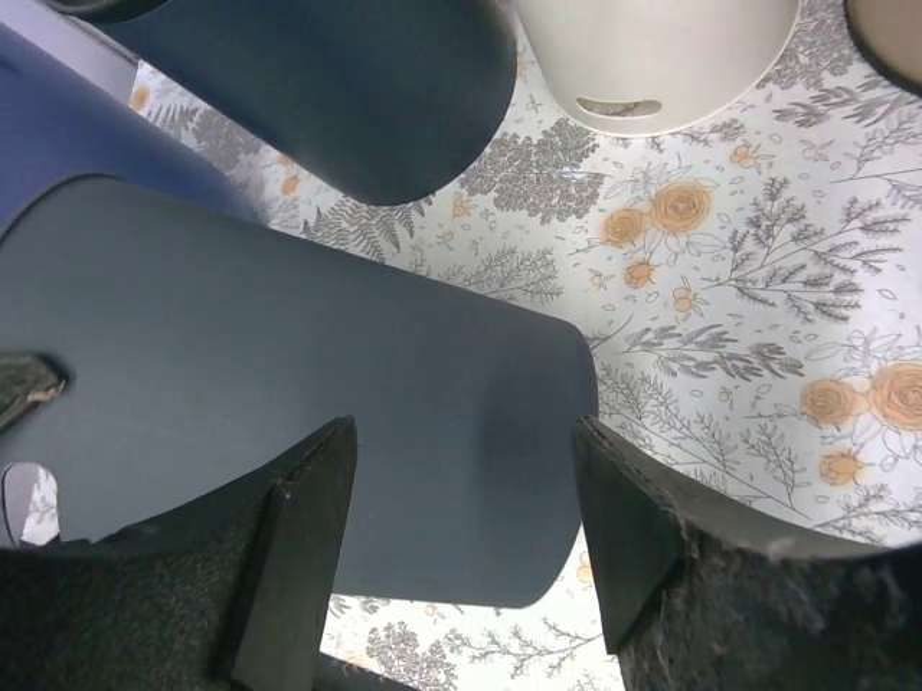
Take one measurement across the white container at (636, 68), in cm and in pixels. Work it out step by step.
True size ≈ 15.8 cm
Opposite edges: (540, 68), (770, 68)
Apparent size = 770 − 540 = 230 px
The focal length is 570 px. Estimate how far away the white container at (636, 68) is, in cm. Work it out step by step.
Depth = focal length × true size ÷ apparent size = 570 × 15.8 ÷ 230 = 39.2 cm
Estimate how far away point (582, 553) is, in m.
0.383
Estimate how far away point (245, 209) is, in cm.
57.8
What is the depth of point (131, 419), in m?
0.203
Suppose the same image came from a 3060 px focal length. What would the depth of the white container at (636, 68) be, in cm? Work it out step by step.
Depth = focal length × true size ÷ apparent size = 3060 × 15.8 ÷ 230 = 210.2 cm
